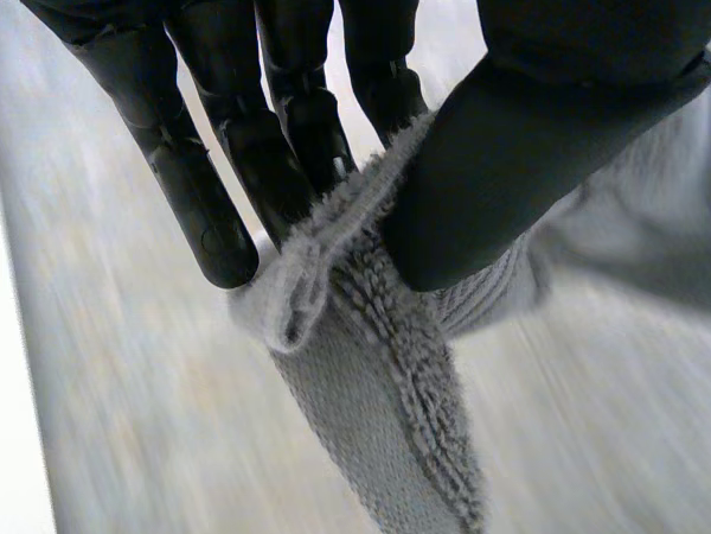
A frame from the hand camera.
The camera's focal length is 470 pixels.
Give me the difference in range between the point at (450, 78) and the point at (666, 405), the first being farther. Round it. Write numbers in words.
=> four inches
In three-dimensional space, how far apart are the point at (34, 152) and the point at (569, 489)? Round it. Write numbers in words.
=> thirty inches
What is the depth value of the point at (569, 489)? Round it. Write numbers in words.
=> twenty-one inches
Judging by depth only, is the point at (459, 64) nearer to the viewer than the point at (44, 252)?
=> no
